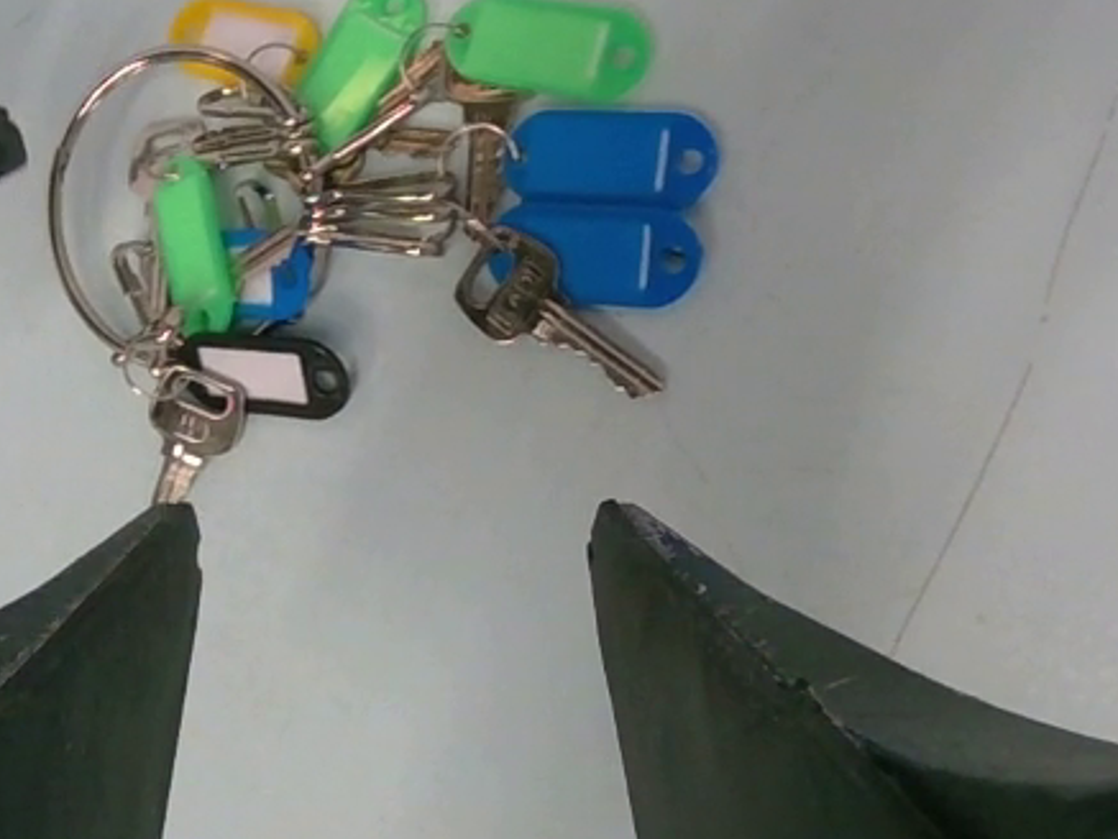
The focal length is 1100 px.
Figure out the length of the blue key at (594, 154). In metres, please. Tell me briefly. Answer: I make the blue key at (594, 154) about 0.044 m.
distance camera the thin metal key at (195, 415)
In metres, please. Tell me briefly. Answer: I'd say 0.285 m.
Tell me the width of the blue key at (594, 154) in the real world. In metres, please. Tell me briefly. Answer: 0.020 m wide.
